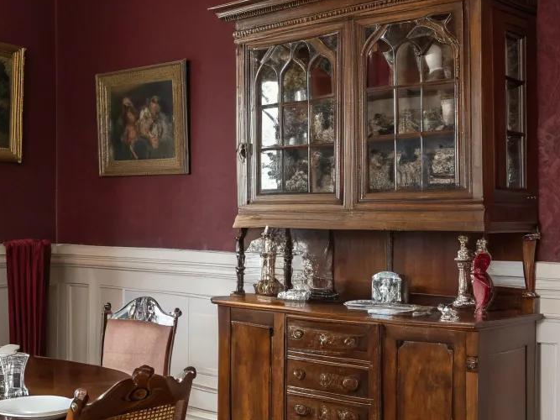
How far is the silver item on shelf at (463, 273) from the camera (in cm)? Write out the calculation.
Opposite edges: (463, 235), (462, 310)
True span ≈ 33.6 cm
Apparent span = √((463 - 462)² + (310 - 235)²) = 75 px
Focal length ≈ 870 px
Distance from the camera = focal length · true span / apparent span = 870 · 33.6 / 75 = 389.8 cm
